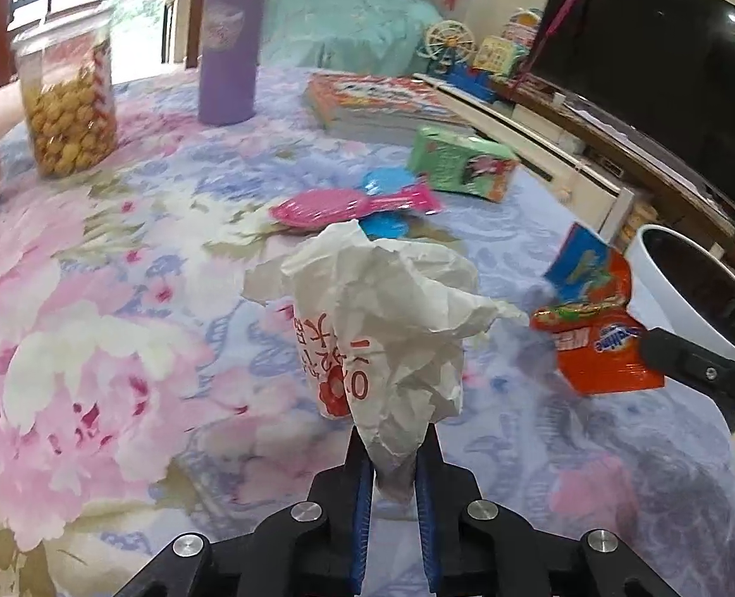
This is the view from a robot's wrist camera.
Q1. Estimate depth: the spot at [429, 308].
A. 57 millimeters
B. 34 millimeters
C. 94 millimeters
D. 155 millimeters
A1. C

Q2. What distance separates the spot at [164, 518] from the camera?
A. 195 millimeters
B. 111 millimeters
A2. B

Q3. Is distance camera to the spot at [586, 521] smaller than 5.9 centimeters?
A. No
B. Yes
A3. A

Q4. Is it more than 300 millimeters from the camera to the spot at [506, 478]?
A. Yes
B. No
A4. B

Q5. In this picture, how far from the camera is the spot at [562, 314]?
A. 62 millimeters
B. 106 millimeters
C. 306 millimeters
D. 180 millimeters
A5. D

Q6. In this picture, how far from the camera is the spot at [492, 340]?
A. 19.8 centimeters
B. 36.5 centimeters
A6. A

